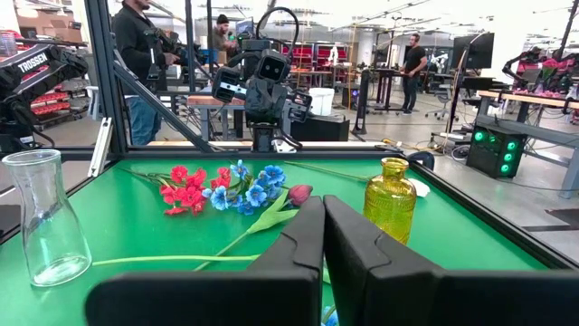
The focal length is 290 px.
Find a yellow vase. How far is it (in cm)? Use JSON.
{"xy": [391, 191], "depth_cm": 36.9}
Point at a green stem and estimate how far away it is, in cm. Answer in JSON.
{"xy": [156, 258], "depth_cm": 36.8}
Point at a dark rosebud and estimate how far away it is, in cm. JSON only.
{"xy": [300, 191], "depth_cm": 50.8}
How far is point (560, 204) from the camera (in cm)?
240.5
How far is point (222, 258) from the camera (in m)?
0.371
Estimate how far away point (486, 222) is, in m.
0.477
